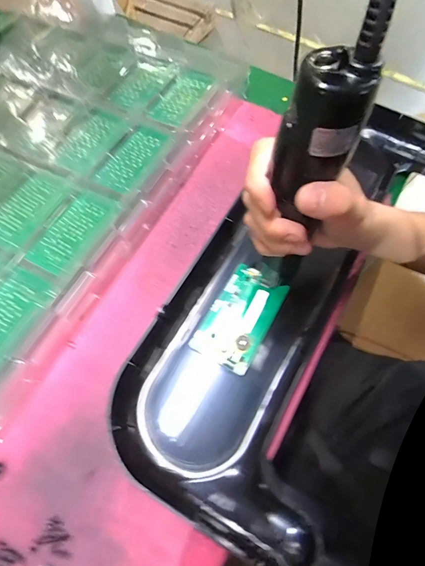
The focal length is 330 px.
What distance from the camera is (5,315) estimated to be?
342 mm

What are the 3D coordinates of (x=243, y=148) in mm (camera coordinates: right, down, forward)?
(42, -179, 439)

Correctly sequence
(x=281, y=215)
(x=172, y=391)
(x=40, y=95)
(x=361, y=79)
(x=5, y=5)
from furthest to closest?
(x=5, y=5)
(x=40, y=95)
(x=172, y=391)
(x=281, y=215)
(x=361, y=79)

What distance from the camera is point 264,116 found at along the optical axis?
0.454m

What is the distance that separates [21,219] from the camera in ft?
1.276

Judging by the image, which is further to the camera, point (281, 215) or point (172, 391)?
point (172, 391)

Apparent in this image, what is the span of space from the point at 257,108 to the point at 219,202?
0.544 feet

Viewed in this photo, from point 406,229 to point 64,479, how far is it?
37.2 cm

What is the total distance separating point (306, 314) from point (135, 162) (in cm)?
29.1

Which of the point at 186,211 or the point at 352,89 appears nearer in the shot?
the point at 352,89

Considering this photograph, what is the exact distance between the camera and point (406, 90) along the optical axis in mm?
1485

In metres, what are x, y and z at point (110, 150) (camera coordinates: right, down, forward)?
(-0.126, -0.166, 0.423)

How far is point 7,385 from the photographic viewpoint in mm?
321

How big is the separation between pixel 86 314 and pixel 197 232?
15.3cm

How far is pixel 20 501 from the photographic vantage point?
0.299 metres

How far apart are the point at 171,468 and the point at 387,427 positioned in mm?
306

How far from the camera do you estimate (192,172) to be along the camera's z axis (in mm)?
431

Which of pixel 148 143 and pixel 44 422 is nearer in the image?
pixel 44 422

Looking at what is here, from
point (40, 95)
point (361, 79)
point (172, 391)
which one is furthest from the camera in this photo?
point (40, 95)

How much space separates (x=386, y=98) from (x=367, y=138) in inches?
58.46

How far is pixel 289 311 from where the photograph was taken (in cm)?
43.9

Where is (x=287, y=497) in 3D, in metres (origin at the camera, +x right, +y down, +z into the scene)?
(0.062, 0.176, 0.271)

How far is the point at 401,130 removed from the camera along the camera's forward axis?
40.5 centimetres
